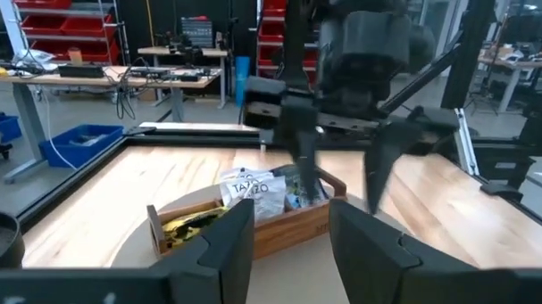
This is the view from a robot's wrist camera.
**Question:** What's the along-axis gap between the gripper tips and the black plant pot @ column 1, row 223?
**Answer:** 123mm

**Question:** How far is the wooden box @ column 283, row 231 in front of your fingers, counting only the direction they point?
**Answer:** 202mm

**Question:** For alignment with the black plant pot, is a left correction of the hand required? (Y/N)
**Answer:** Y

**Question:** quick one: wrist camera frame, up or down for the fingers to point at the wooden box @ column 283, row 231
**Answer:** down

